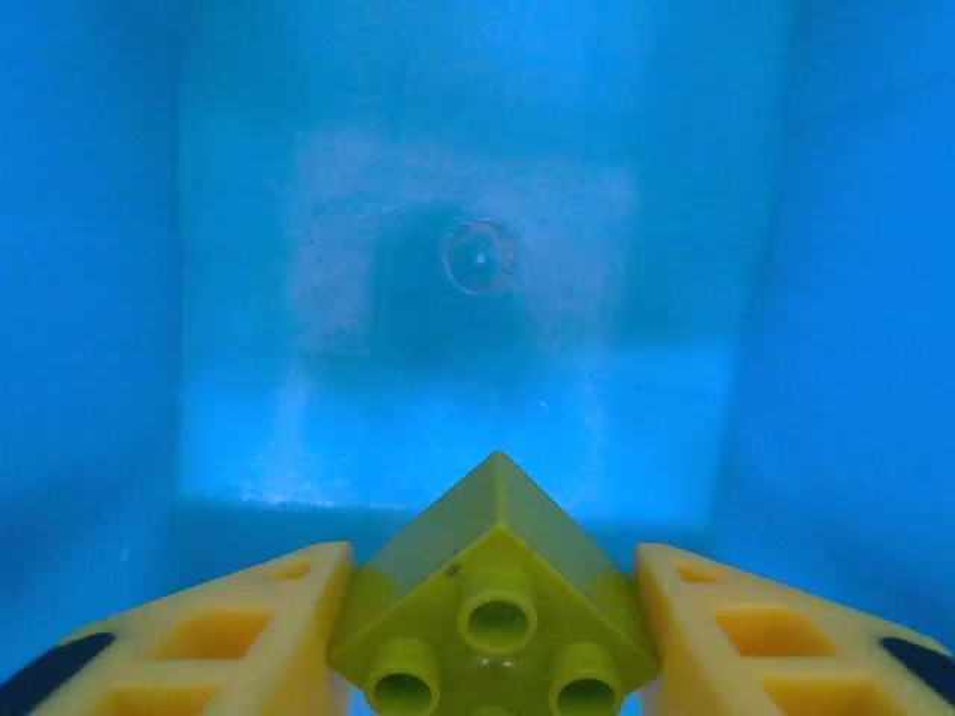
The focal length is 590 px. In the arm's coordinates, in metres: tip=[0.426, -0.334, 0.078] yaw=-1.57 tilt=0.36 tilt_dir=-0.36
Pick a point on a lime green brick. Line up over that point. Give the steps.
Lime green brick: pixel (500, 522)
Going straight down, the gripper lands at: (492, 579)
Error right in the image ≈ -0.001 m
Error up in the image ≈ 0.016 m
Image right, in the arm's axes = (cos(yaw), sin(yaw)) = (cos(-1.57), sin(-1.57)) = (0.001, -1.000)
Image up, in the arm's axes = (-sin(yaw), cos(yaw)) = (1.000, 0.001)
Move = error right × image right + error up × image up = -0.001 × (0.001, -1.000) + 0.016 × (1.000, 0.001) = (0.016, 0.001) m
Target = tip + move = (0.426, -0.334) + (0.016, 0.001) = (0.442, -0.333) m
Length of the move = √(0.016² + 0.001²) = 0.016 m
Lined up to begin with (within 0.02 m)? 0.016 < 0.02, so yes
